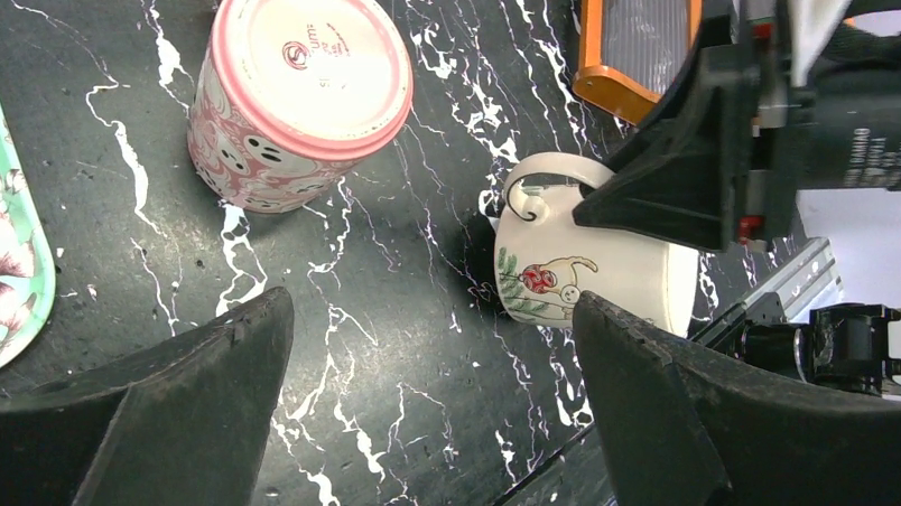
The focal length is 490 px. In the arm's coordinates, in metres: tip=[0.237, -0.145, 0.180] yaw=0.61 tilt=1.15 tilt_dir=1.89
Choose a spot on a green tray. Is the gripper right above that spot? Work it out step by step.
Green tray: pixel (14, 270)
Spot straight below the gripper: (283, 316)
Error right in the image ≈ -0.126 m
Error up in the image ≈ 0.017 m
Image right, in the arm's axes = (cos(yaw), sin(yaw)) = (cos(0.61), sin(0.61)) = (0.820, 0.573)
Image up, in the arm's axes = (-sin(yaw), cos(yaw)) = (-0.573, 0.820)
Move = error right × image right + error up × image up = -0.126 × (0.820, 0.573) + 0.017 × (-0.573, 0.820) = (-0.113, -0.058) m
New position = tip + move = (0.237, -0.145) + (-0.113, -0.058) = (0.124, -0.203) m
Distance to move = √((-0.113)² + (-0.058)²) = 0.127 m
Lined up (within 0.02 m)? 0.127 ≥ 0.02, so no
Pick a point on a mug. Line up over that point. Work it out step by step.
Mug: pixel (300, 108)
Spot straight below the gripper: (283, 316)
Error right in the image ≈ -0.030 m (as if seen from straight overhead; perspective puts the point's pixel right of the landing spot)
Error up in the image ≈ 0.076 m
Image right, in the arm's axes = (cos(yaw), sin(yaw)) = (cos(0.61), sin(0.61)) = (0.820, 0.573)
Image up, in the arm's axes = (-sin(yaw), cos(yaw)) = (-0.573, 0.820)
Move = error right × image right + error up × image up = -0.030 × (0.820, 0.573) + 0.076 × (-0.573, 0.820) = (-0.068, 0.045) m
New position = tip + move = (0.237, -0.145) + (-0.068, 0.045) = (0.169, -0.100) m
Distance to move = √((-0.068)² + 0.045²) = 0.082 m
Lined up before moving (within 0.02 m)? 0.082 ≥ 0.02, so no
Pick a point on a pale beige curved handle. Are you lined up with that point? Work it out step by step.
Pale beige curved handle: pixel (568, 165)
Spot straight below the gripper: (283, 316)
Error right in the image ≈ 0.127 m
Error up in the image ≈ 0.086 m
Image right, in the arm's axes = (cos(yaw), sin(yaw)) = (cos(0.61), sin(0.61)) = (0.820, 0.573)
Image up, in the arm's axes = (-sin(yaw), cos(yaw)) = (-0.573, 0.820)
Move = error right × image right + error up × image up = 0.127 × (0.820, 0.573) + 0.086 × (-0.573, 0.820) = (0.055, 0.143) m
New position = tip + move = (0.237, -0.145) + (0.055, 0.143) = (0.292, -0.002) m
Distance to move = √(0.055² + 0.143²) = 0.153 m
Lined up (within 0.02 m)? 0.153 ≥ 0.02, so no
